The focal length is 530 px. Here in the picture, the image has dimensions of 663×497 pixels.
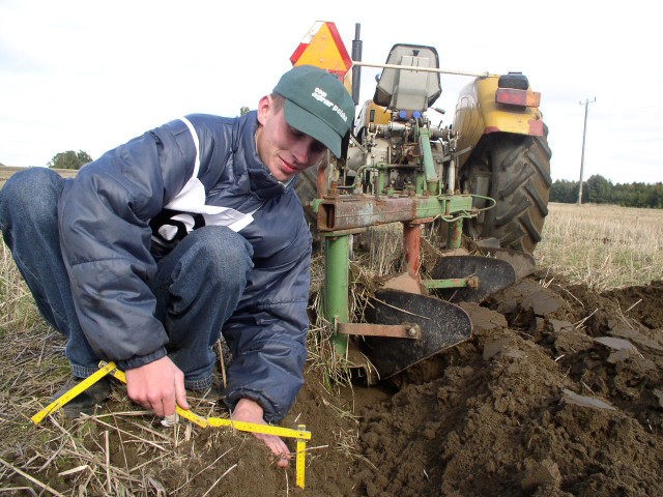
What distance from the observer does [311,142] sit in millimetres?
1714

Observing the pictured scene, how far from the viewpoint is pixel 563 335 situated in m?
2.35

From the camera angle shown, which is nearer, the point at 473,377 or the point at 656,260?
the point at 473,377

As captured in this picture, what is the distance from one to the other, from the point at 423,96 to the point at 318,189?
1.93m

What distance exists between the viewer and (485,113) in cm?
397

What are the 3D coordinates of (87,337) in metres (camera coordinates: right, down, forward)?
(-0.64, 0.23, 1.40)

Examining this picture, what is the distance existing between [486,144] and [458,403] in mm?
2774

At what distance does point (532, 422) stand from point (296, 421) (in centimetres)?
83

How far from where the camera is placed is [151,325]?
1.41 m

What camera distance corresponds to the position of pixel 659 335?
2477mm

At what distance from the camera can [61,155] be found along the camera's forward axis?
22766 millimetres

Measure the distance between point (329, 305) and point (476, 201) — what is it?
2.33m

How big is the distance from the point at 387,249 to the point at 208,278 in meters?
2.46

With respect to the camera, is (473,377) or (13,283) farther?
(13,283)

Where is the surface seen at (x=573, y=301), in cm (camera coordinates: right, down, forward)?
(139, 31, 307)

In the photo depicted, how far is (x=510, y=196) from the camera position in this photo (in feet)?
13.1

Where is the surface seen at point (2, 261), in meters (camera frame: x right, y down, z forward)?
(-2.21, 0.09, 3.59)

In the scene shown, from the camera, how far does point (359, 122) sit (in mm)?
5531

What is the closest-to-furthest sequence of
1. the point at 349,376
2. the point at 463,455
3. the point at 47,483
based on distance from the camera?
1. the point at 47,483
2. the point at 463,455
3. the point at 349,376

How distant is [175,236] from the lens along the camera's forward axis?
1830 mm

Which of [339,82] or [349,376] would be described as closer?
[339,82]

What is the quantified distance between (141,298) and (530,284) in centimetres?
240

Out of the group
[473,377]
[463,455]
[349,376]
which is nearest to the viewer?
[463,455]
